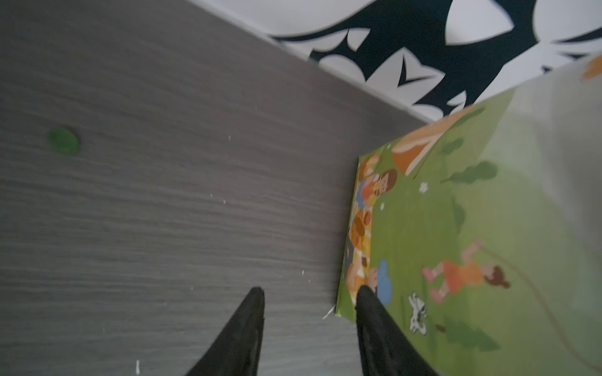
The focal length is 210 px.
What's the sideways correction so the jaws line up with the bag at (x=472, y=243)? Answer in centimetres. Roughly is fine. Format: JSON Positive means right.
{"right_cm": 11}
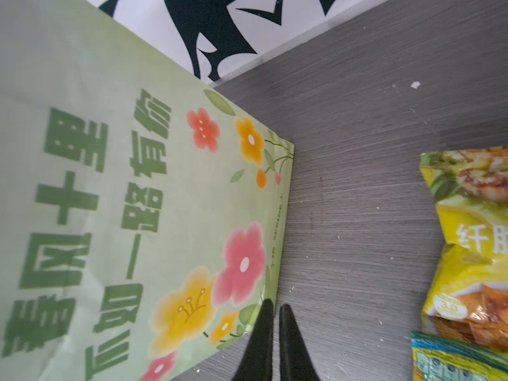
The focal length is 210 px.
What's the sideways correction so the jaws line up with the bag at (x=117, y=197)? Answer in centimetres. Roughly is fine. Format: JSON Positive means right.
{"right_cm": -8}
